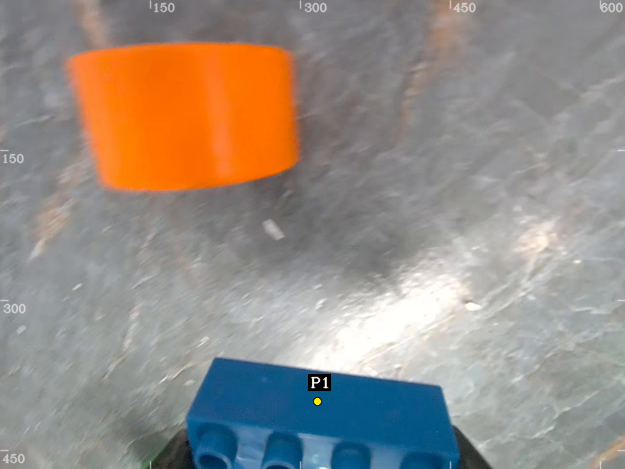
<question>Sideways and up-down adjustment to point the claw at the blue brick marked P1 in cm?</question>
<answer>0.1 left / 2.0 up</answer>
